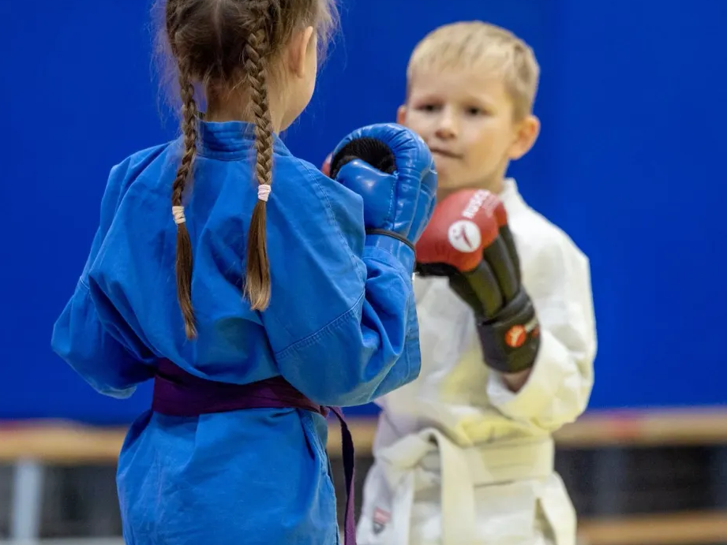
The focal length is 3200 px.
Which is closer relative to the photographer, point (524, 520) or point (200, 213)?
point (200, 213)

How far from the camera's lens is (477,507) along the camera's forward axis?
16.6 ft

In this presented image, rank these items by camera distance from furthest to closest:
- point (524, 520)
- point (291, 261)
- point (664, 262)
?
point (664, 262)
point (524, 520)
point (291, 261)

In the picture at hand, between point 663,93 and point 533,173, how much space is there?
0.86 meters

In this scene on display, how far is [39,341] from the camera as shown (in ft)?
36.8

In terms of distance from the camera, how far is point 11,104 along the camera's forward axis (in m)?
11.1

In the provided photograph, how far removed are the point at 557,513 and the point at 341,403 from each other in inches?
65.2

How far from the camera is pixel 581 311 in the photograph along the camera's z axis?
205 inches

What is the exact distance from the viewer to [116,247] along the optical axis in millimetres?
3582

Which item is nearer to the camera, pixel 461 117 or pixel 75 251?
pixel 461 117

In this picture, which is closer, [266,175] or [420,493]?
[266,175]

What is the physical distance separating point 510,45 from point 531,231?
0.38 metres

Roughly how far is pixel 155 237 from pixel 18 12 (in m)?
7.62

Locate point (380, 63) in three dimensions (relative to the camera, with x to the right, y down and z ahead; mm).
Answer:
(66, -796, 12169)

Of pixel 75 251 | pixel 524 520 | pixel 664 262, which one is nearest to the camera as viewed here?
pixel 524 520

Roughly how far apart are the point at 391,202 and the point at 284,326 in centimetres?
40

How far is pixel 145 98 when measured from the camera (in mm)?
11388

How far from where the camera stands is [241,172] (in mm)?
3493

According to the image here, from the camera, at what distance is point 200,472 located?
350 centimetres

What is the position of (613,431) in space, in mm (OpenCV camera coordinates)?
(973, 620, 12440)

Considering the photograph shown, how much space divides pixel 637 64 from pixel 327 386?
388 inches

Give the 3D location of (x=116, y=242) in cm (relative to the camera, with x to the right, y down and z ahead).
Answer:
(-28, -3, 359)

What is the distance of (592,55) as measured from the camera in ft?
42.8
